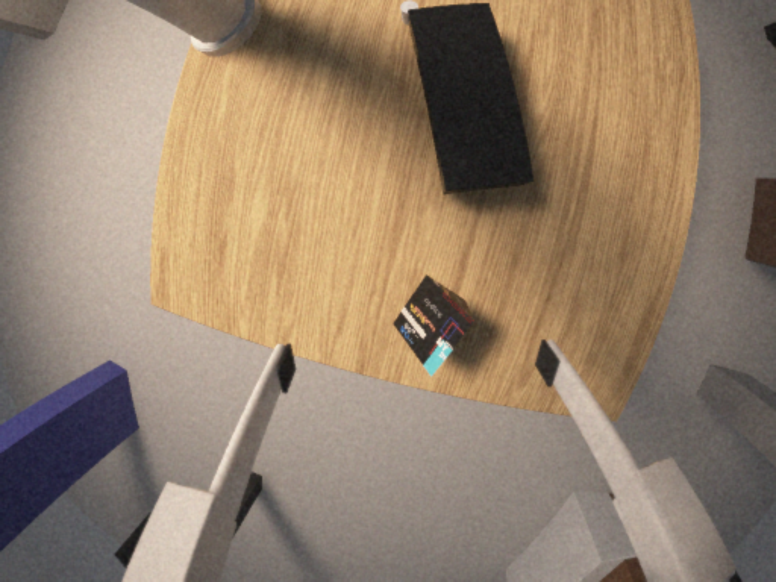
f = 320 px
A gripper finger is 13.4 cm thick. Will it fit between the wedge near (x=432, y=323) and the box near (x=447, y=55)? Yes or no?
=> no
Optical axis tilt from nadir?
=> 15°
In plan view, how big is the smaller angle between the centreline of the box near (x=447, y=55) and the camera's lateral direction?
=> 81°
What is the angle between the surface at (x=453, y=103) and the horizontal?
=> 0°
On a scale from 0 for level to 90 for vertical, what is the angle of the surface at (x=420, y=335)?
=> 53°
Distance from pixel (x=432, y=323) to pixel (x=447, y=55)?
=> 22.7 cm
